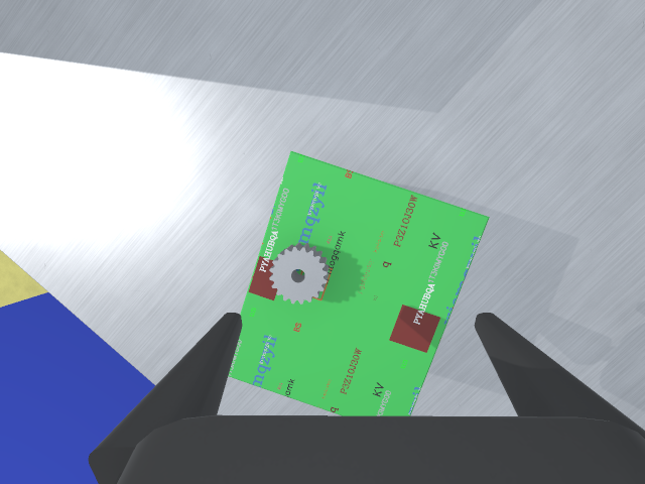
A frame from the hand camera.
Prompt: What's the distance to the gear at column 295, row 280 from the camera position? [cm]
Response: Maybe 16.7 centimeters.

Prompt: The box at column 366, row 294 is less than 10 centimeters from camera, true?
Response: No.

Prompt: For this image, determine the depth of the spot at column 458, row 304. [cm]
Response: That's 27.2 centimeters.

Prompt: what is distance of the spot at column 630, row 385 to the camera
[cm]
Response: Close to 27.2 centimeters.

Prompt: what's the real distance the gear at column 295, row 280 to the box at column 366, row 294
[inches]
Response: It's about 1.5 inches.

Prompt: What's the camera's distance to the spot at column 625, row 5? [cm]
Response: Maybe 24.1 centimeters.

